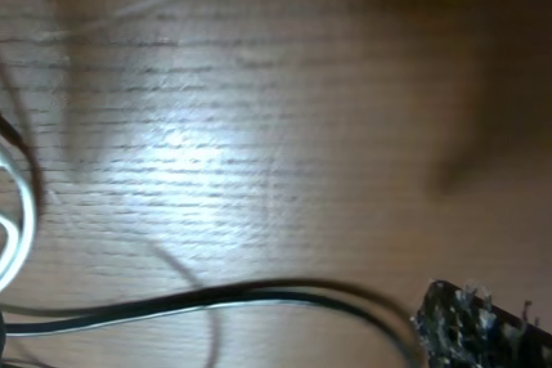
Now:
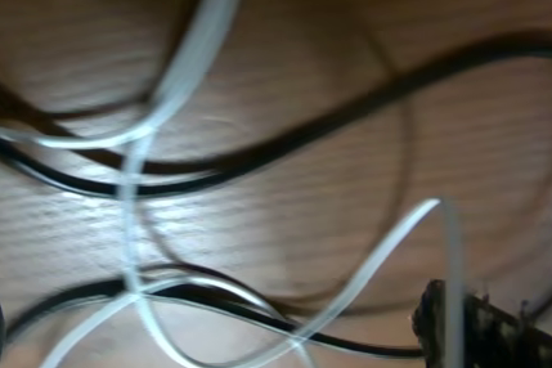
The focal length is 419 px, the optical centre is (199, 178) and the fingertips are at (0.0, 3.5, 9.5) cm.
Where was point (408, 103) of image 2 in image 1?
[215, 308]
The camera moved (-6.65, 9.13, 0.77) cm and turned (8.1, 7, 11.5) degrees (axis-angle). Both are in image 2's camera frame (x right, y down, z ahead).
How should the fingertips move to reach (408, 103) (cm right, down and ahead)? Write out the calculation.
In image 1: (215, 308)
Lens distortion: small
Corrected for the turn = (215, 308) rotated by (-8.1, -7, -11.5) degrees = (197, 375)
Parallax in y = 375 − 103 = 272 px
Pixels from centre = 375 − 178 = 197 px
Depth = (focal length × move down − pixels from centre × move ahead) ÷ parallax = (419 × 9.13 − 197 × 0.77) ÷ 272 = (3825.47 − 151.69) ÷ 272 = 3673.78 ÷ 272 = 13.5 cm
Right of the camera = (x − centre x) × depth ÷ focal length = (408 − 199) × 13.5 ÷ 419 = 6.7 cm
Down from the camera = (y − centre y) × depth ÷ focal length = (103 − 178) × 13.5 ÷ 419 = -2.4 cm
From the fingertips = (right, down, depth) − fingertips = (6.7, -2.4, 13.5) − (0.0, 3.5, 9.5) = (6.7, -5.9, 4.0) cm
Would the fingertips close on that exact spot? no
